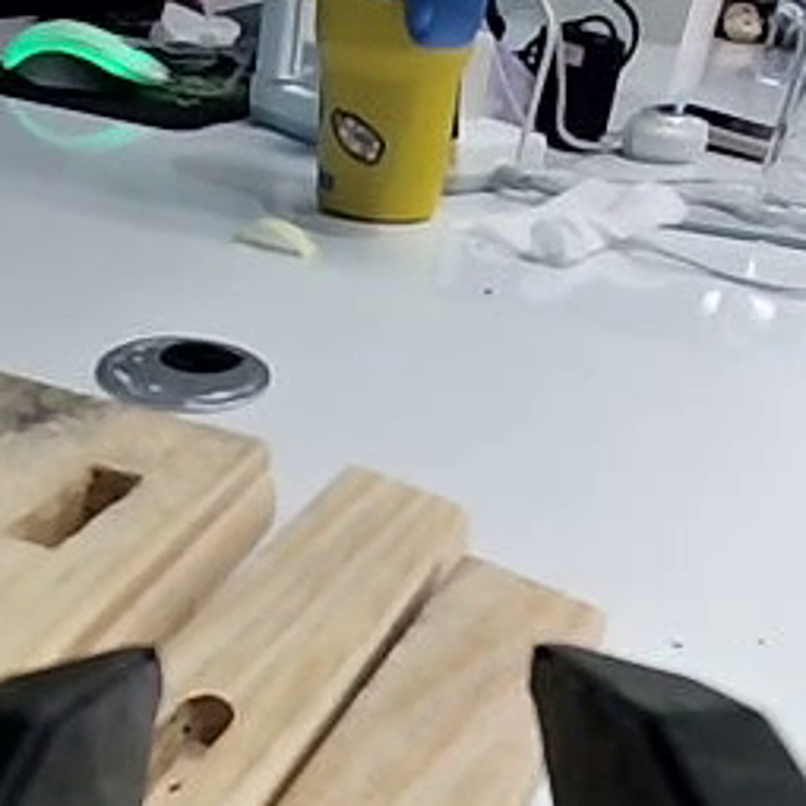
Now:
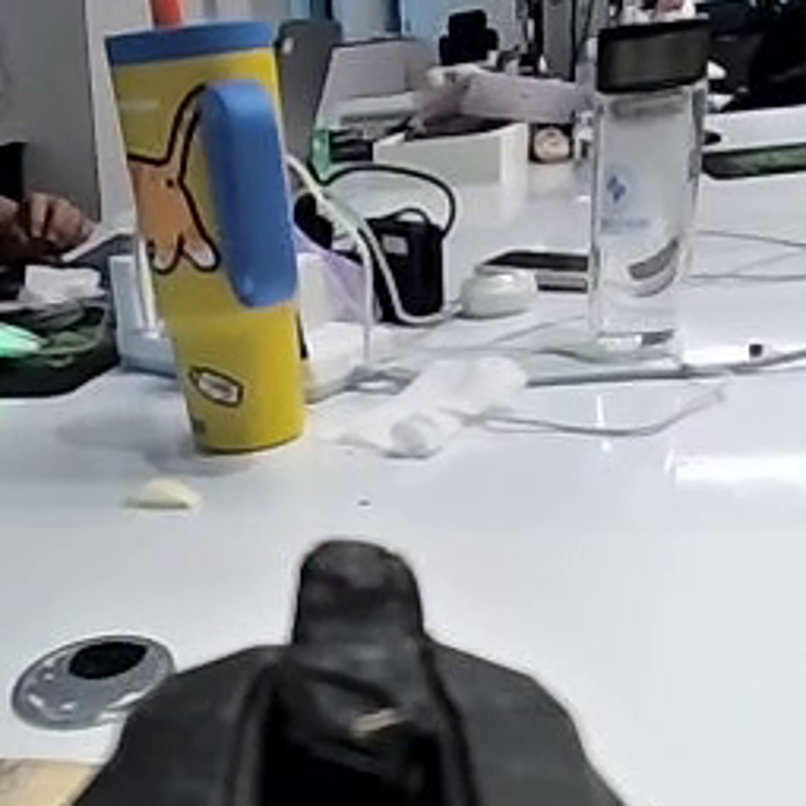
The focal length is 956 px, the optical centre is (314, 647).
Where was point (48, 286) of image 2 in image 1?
[185, 27]
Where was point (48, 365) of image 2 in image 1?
[173, 101]
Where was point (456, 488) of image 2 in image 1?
[591, 300]
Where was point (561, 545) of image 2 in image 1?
[694, 371]
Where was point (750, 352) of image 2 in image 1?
out of view
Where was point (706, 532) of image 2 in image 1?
out of view
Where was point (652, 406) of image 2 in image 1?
out of view
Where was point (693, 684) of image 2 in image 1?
out of view
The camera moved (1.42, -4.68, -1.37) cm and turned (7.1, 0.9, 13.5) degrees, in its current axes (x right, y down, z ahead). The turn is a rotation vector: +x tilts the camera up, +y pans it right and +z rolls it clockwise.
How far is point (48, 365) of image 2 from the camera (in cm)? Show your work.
Same point in image 1: (173, 101)
Lens distortion: small
Without the rotation = (173, 101) rotated by (-7.1, -0.9, -13.5) degrees = (63, 292)
Parallax in y = 292 - 365 = -73 px
Pixels from centre = 292 - 647 = -355 px
Depth = (focal length · move down - pixels from centre · move ahead) / parallax = (956 · (-4.68) - (-355) · (-1.37)) / (-73) = (-4474.08 - 486.35) / (-73) = -4960.43 / (-73) = 68.0 cm
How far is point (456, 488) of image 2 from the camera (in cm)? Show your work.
Same point in image 1: (591, 300)
Lens distortion: small
Without the rotation = (591, 300) rotated by (-7.1, -0.9, -13.5) degrees = (493, 379)
Parallax in y = 379 - 488 = -109 px
Pixels from centre = 379 - 647 = -268 px
Depth = (focal length · move down - pixels from centre · move ahead) / parallax = (956 · (-4.68) - (-268) · (-1.37)) / (-109) = (-4474.08 - 367.16) / (-109) = -4841.24 / (-109) = 44.4 cm
